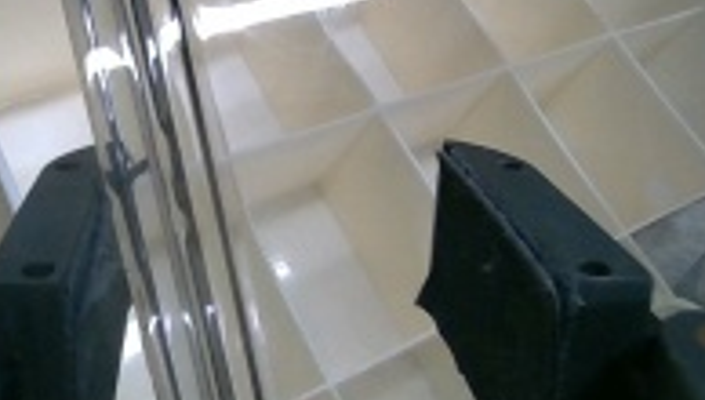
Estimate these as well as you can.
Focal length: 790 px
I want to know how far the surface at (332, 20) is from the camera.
about 30.2 cm
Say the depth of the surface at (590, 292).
about 7.6 cm
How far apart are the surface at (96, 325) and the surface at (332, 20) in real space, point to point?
about 24.0 cm
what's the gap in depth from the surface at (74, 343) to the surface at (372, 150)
about 17.4 cm
